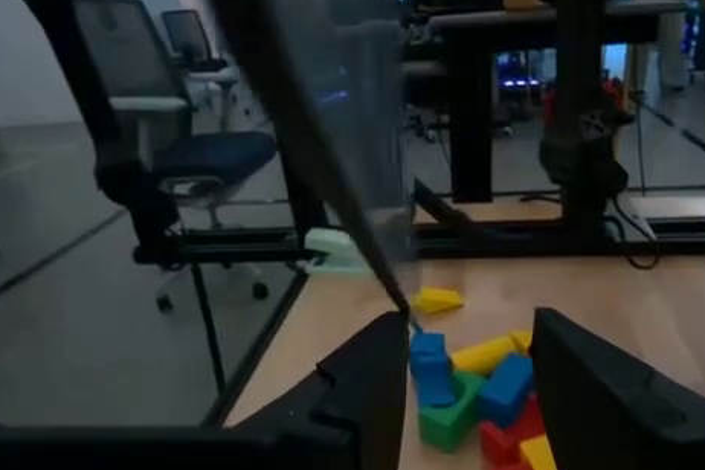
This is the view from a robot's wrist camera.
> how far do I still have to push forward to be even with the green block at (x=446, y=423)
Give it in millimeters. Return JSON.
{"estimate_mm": 207}
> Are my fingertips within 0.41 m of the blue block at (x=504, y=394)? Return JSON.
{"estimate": true}
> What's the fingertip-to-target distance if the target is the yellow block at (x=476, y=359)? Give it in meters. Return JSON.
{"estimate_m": 0.346}
